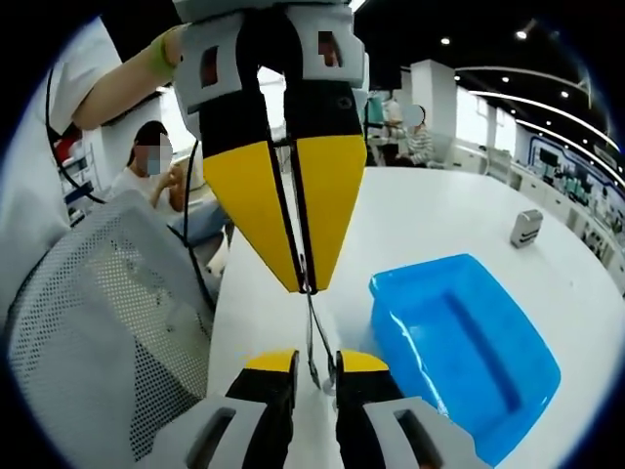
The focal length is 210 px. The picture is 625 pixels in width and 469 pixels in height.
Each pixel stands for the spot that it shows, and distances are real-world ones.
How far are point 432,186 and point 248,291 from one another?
0.561 m

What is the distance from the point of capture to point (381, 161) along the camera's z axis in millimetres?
2126

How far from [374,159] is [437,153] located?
2.663 feet

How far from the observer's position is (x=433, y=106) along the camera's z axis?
2609mm

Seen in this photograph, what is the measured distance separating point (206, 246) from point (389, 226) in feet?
2.852

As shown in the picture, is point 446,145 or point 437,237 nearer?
point 437,237

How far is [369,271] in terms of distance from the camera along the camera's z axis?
23.8 cm

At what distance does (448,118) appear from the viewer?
2.750 metres

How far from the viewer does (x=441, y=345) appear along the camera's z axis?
145mm

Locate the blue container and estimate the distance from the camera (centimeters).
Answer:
(467, 344), 13.9 centimeters

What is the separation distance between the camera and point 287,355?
0.089m

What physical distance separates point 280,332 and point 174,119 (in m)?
4.879

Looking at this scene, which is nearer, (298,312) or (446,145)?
(298,312)

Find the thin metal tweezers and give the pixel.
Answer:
(311, 327)

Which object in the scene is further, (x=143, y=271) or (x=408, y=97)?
(x=408, y=97)

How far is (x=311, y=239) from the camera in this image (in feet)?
0.189

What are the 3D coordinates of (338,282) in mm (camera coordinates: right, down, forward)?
(25, 35, 225)

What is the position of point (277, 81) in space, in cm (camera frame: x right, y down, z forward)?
(-73.0, -331.2, 297.5)

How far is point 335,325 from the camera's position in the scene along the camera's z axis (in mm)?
180
